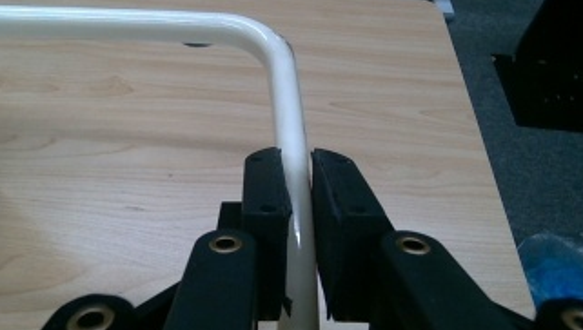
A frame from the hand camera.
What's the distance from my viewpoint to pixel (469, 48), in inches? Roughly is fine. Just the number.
58
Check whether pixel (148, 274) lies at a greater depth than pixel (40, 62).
no
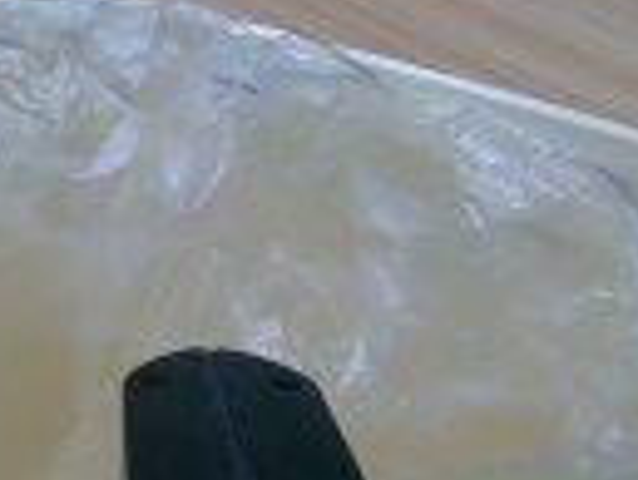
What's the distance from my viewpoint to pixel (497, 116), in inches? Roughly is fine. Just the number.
7
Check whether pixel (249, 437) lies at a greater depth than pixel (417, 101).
no
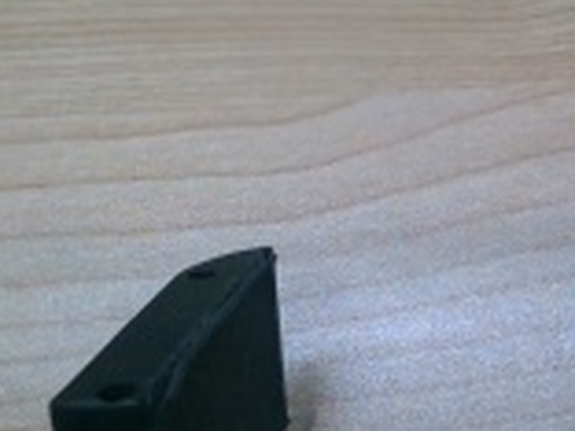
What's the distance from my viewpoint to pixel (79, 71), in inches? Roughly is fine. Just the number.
6
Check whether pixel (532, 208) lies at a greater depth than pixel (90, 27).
no
